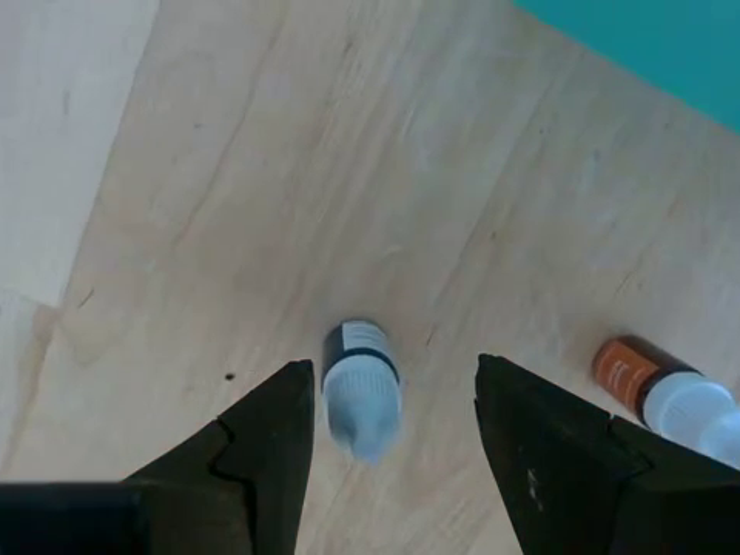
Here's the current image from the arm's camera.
**If the gripper were to line up with the tiny bottle located at (682,403), would it shift left or right?**
right

**Determine how far the end effector tips are from the small white-capped bottle located at (363,395). [inches]**
0.5 inches

**How far up or down in the gripper frame must the TCP shift to be aligned with the tiny bottle located at (682,403) (inches)?**
down: 0.4 inches

